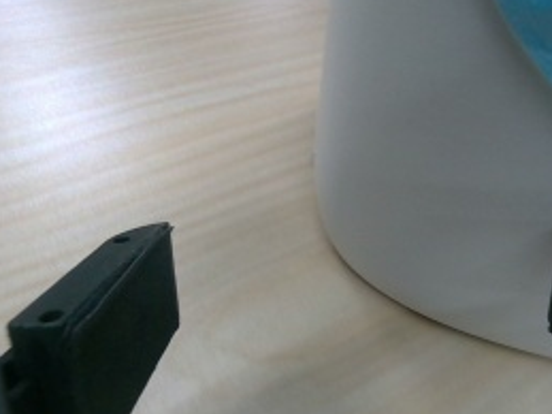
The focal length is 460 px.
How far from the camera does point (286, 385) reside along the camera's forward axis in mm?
136

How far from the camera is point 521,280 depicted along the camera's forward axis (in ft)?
0.362

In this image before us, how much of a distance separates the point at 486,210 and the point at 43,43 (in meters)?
0.223

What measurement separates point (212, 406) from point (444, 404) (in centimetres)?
6.8

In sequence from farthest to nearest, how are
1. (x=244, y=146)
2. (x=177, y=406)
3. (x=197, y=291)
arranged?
(x=244, y=146) → (x=197, y=291) → (x=177, y=406)

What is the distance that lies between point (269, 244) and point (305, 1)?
17.9 cm

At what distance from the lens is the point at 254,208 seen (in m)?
0.177

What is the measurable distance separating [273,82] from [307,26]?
5.7 cm

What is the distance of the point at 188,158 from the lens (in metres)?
0.192

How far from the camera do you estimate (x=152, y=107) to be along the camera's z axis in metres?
0.210

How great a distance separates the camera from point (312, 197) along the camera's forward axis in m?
0.181

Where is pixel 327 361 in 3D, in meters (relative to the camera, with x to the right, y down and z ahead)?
(0.016, 0.047, 0.140)

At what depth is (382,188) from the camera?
0.120 m

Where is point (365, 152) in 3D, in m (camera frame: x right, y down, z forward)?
(0.023, -0.014, 0.117)

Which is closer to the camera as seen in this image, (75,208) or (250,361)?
(250,361)

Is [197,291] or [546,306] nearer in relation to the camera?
[546,306]

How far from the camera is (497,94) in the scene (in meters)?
0.085

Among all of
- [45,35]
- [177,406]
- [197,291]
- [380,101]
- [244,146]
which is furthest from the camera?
[45,35]

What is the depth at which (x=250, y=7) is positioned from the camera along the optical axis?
0.271 metres

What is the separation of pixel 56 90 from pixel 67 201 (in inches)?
2.60

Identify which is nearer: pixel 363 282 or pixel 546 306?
pixel 546 306

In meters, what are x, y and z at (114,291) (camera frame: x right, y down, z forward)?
(-0.024, 0.013, 0.072)

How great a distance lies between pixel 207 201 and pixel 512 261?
0.110m
